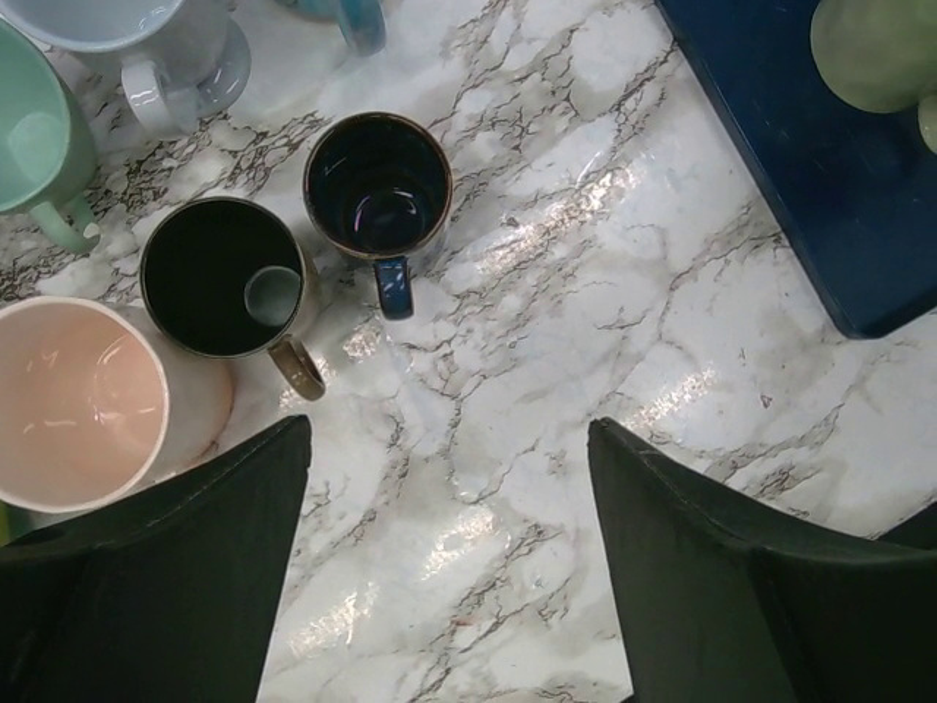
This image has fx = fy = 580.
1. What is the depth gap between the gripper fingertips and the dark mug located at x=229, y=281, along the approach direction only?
~13.5cm
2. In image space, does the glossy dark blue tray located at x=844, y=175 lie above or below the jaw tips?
Above
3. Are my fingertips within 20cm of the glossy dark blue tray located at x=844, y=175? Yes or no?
No
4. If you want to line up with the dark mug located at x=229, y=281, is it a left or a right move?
Left
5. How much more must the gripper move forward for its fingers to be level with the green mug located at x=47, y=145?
~20.2cm
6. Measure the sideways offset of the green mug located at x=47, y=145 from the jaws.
Left by 22.2cm
